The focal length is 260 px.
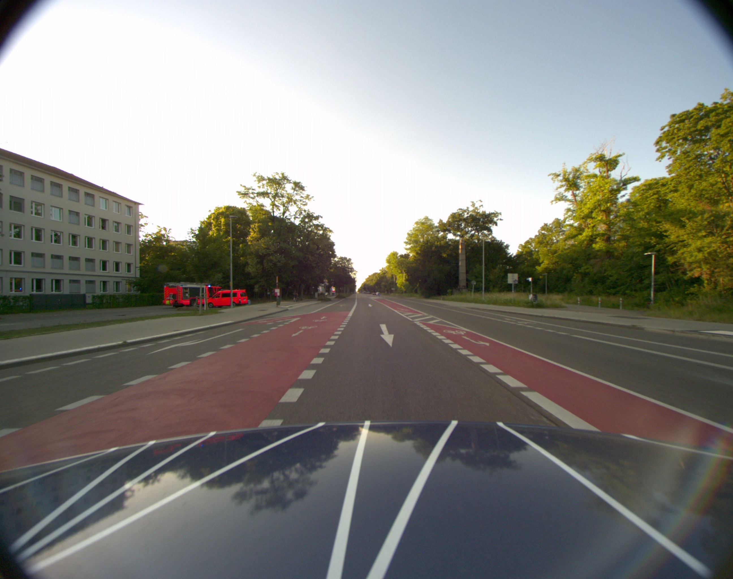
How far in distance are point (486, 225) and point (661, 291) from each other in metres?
31.9

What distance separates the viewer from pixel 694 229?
17.6m

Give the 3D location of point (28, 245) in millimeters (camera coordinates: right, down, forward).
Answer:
(-41584, -5679, 31524)

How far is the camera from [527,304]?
2394 cm

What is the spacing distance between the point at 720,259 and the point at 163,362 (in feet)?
101

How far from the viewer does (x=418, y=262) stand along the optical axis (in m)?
53.1

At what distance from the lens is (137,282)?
39.1 meters

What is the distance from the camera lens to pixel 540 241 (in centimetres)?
7137

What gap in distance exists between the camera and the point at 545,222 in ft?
243

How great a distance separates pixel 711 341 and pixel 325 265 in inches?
1638

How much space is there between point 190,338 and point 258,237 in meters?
32.2

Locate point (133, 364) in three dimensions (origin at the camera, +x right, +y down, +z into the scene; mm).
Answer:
(-6097, 1883, 6691)

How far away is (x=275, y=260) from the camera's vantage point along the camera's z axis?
126 feet

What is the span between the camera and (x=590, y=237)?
32.9 meters

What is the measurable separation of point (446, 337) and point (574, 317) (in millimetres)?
12277

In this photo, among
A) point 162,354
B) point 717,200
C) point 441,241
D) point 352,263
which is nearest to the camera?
point 162,354

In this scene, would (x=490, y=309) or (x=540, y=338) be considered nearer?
(x=540, y=338)

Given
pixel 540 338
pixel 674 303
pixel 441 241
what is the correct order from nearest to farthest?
pixel 540 338
pixel 674 303
pixel 441 241

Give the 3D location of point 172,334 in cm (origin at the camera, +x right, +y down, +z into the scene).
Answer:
(-860, 184, 1131)

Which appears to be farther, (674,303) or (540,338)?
(674,303)

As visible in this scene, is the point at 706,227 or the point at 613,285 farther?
the point at 613,285

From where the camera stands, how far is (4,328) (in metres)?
14.8

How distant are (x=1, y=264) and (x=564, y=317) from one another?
184 ft
